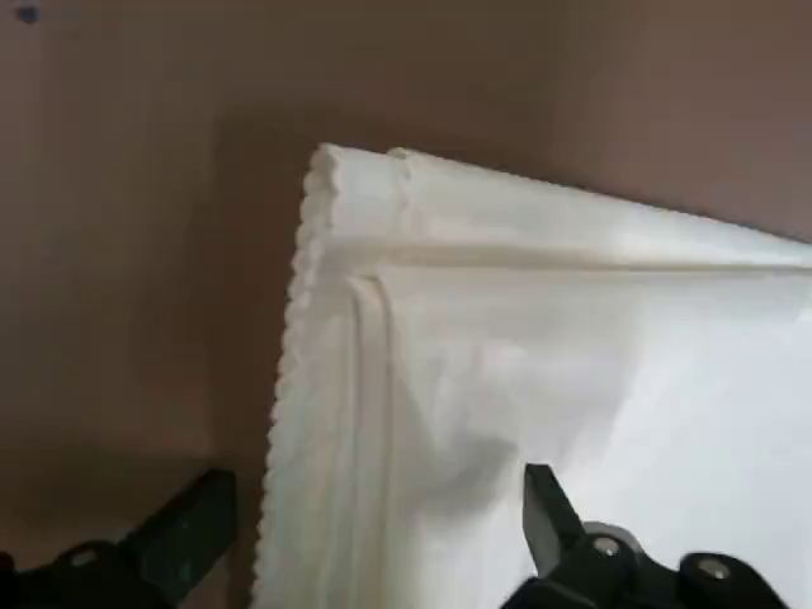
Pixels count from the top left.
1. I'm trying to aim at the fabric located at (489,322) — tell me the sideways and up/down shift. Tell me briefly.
33 millimeters right and 48 millimeters up, roughly.
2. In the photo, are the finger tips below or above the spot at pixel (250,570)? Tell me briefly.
The finger tips appear above the spot at pixel (250,570) in the photo.
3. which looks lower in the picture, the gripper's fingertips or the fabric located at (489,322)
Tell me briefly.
The gripper's fingertips are lower in the picture.
